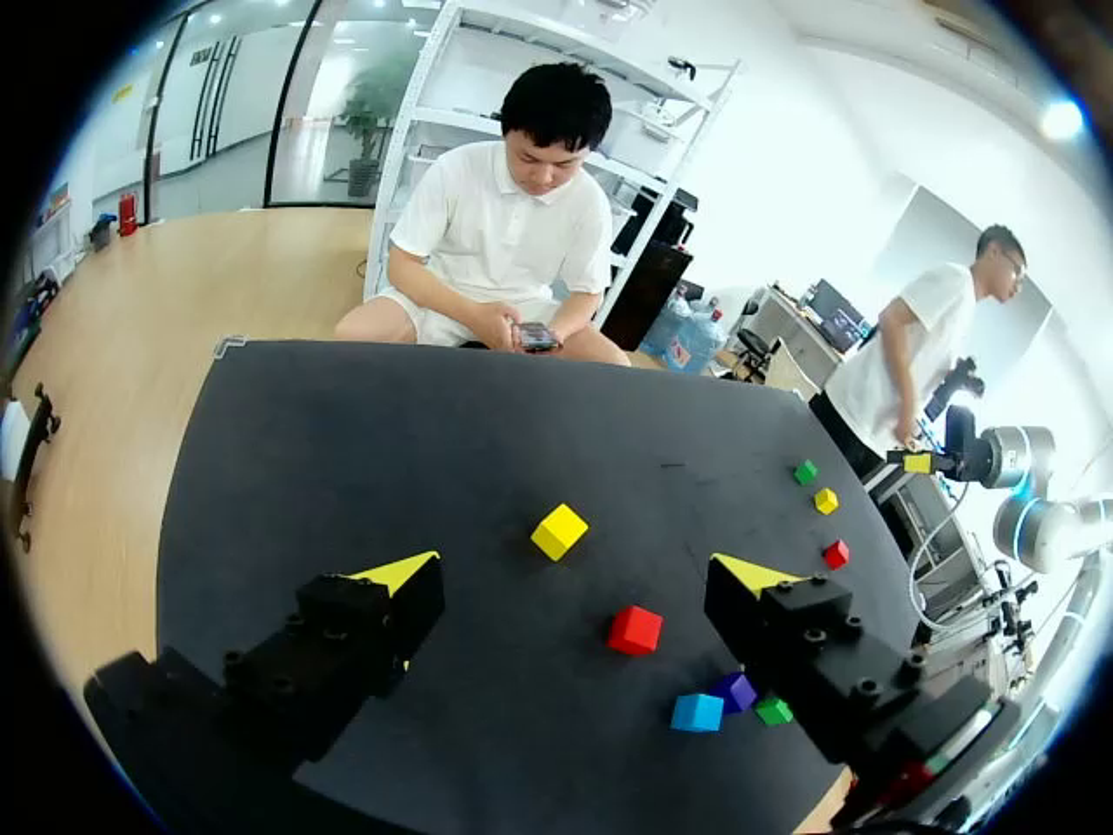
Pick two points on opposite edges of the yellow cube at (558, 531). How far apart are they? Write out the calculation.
Actual span ≈ 4.2 cm
Endpoints: (541, 550), (576, 514)
Span in the image = √((576 − 541)² + (550 − 514)²) = 50 px
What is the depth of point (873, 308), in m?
2.810
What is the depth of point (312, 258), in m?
1.687
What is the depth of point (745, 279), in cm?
249.9
